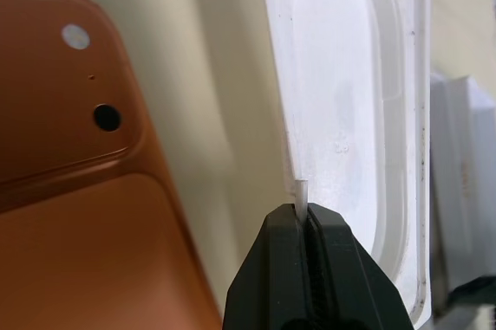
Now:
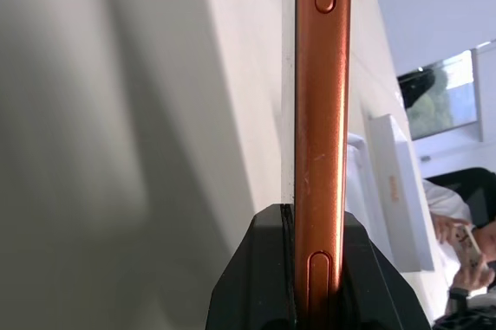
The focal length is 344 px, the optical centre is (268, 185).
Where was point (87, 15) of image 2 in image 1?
out of view
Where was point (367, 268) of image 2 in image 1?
on the gripper
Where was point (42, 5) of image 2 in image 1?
out of view
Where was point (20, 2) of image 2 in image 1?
out of view
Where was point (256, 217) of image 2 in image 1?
on the gripper
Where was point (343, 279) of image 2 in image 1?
on the gripper
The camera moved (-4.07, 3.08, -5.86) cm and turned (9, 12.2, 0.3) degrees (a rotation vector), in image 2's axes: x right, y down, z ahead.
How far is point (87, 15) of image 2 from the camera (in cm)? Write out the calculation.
Same point in image 1: out of view, so can't triangulate
Depth by eye ≈ 10.3 cm
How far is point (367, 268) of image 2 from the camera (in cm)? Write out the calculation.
Same point in image 1: it moves with the camera, so can't triangulate
Depth by eye ≈ 6.8 cm
